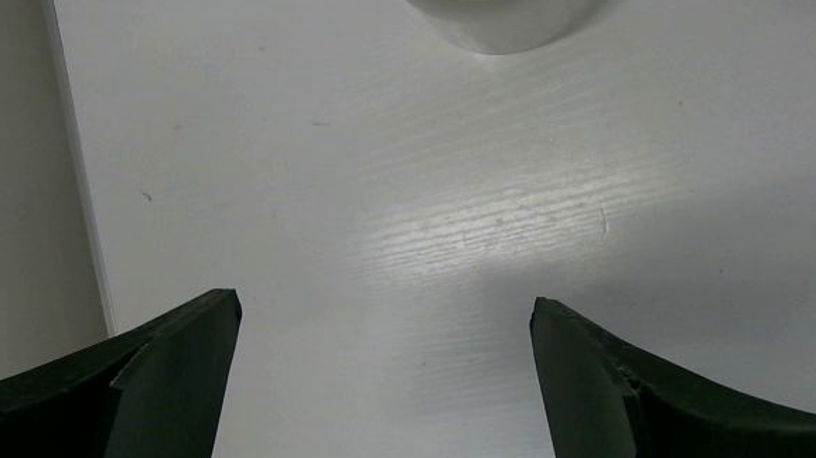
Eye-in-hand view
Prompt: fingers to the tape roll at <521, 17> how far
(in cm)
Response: 13.8

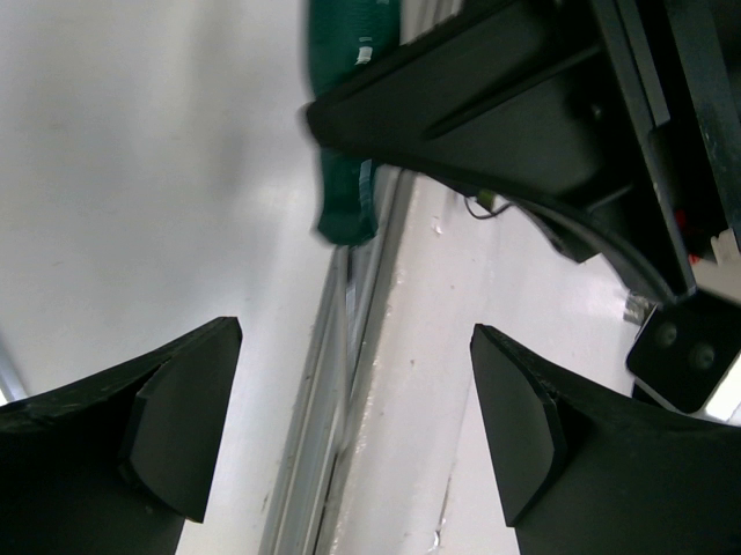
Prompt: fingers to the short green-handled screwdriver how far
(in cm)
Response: 8.9

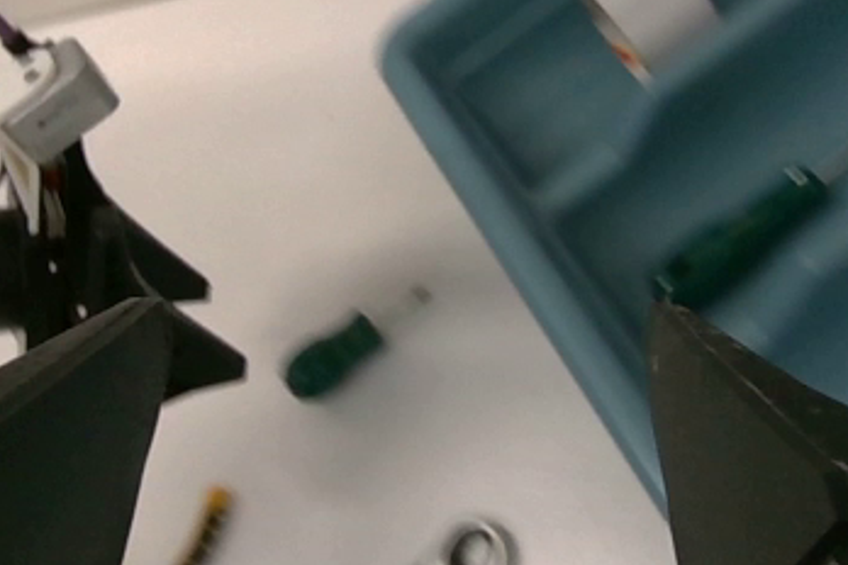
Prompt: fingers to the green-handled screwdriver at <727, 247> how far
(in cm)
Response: 34.9

